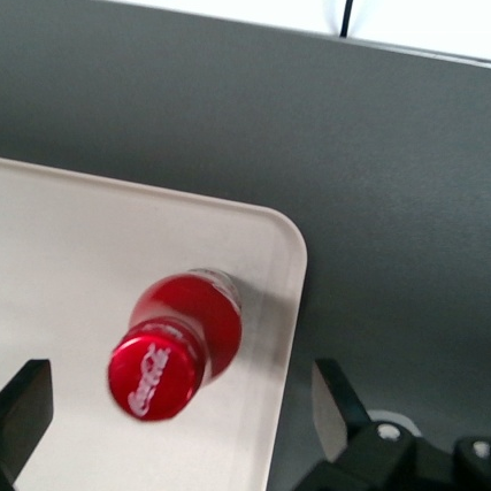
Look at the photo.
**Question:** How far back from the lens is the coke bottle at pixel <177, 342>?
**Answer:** The coke bottle at pixel <177, 342> has a depth from the camera of 5.1 in.

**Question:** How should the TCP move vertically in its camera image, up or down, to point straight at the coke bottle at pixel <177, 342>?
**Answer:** Going by the hand-eye camera, the hand must shift toward the coke bottle at pixel <177, 342> up.

